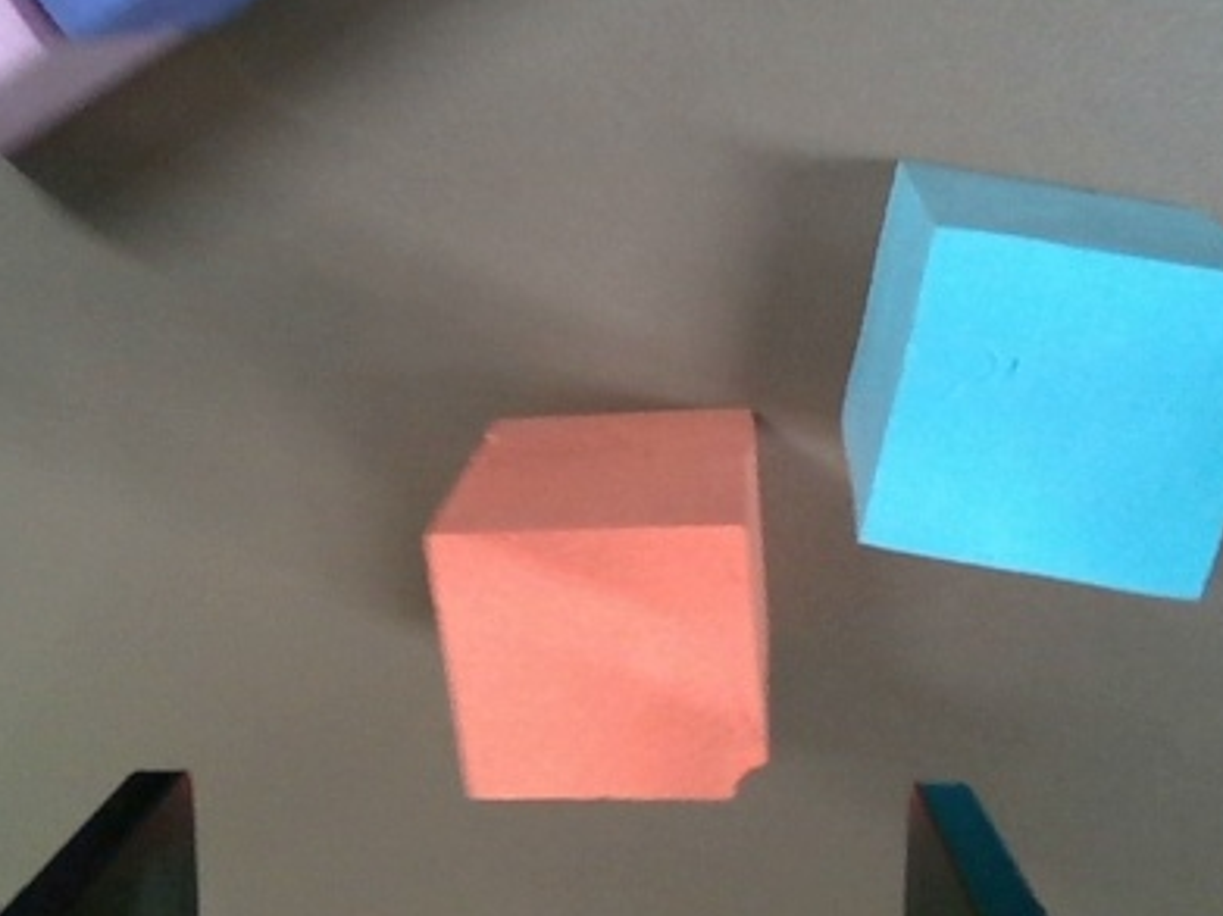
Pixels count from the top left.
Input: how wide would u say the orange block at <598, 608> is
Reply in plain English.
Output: About 6 cm, judging by the image.
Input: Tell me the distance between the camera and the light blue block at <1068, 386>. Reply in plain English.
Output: Close to 20 cm.
